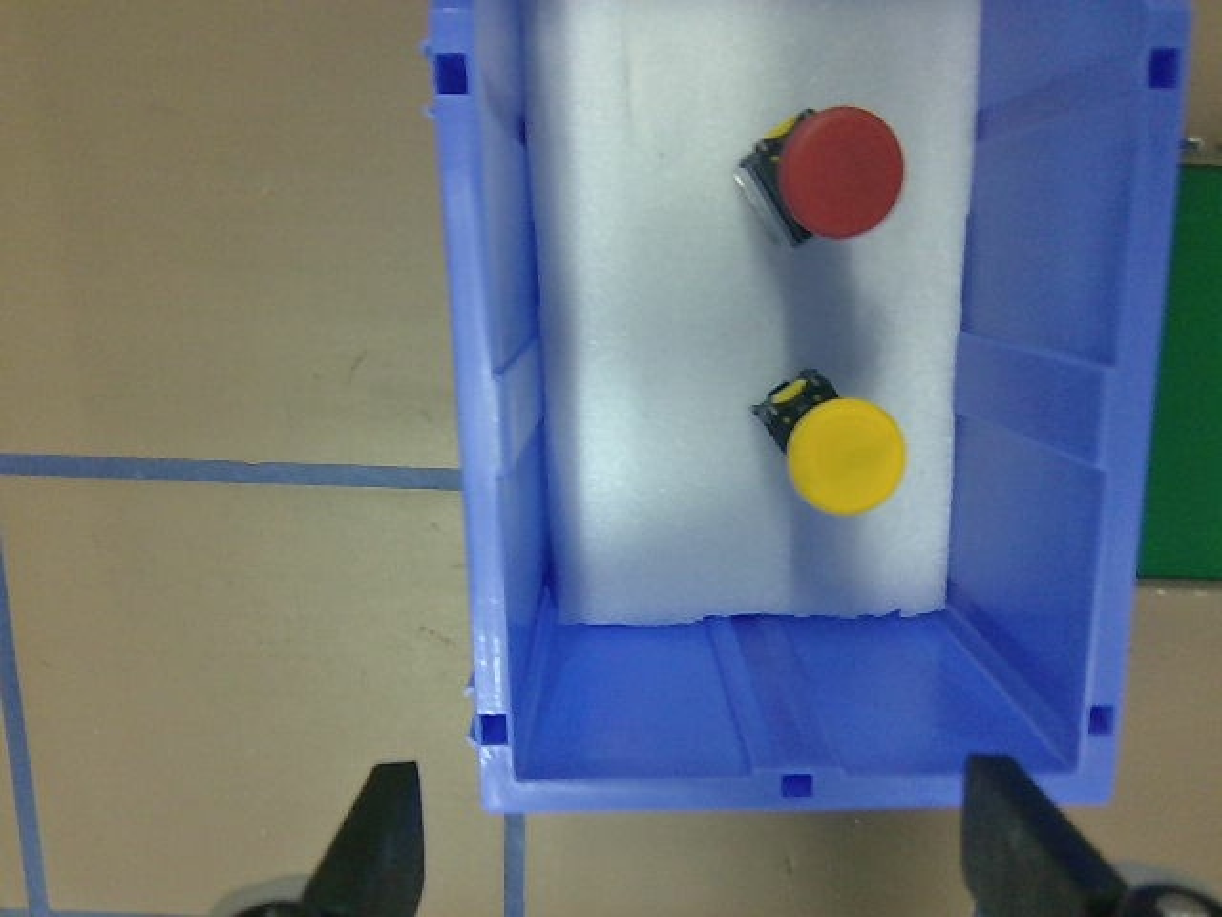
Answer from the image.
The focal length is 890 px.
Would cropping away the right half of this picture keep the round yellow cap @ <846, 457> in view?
no

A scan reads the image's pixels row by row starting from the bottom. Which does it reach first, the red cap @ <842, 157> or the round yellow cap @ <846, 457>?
the round yellow cap

